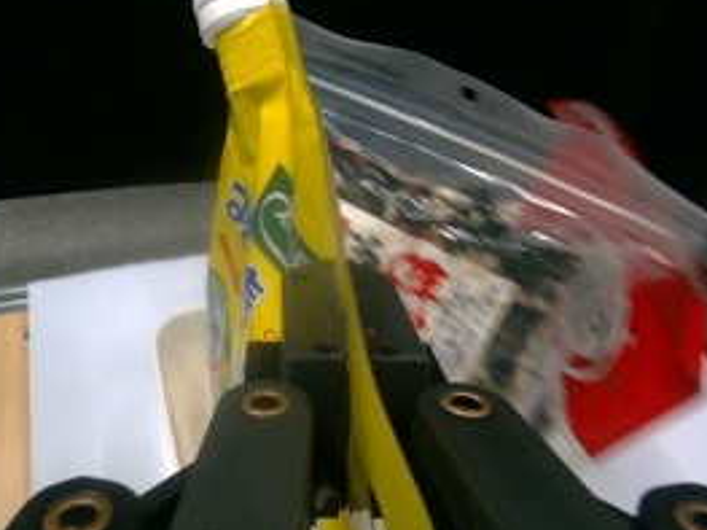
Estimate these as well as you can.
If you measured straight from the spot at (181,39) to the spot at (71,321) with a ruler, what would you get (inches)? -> 33.6 inches
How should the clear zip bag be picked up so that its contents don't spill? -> Keep it sealed, grip the top edge
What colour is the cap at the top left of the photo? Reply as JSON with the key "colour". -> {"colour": "white"}
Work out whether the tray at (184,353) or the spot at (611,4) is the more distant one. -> the spot at (611,4)
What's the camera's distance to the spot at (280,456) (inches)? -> 2.5 inches
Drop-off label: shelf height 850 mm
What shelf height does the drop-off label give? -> The label gives a shelf height of 850 mm.
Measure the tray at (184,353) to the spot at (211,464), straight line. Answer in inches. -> 11.8 inches
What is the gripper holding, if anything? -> A yellow pouch
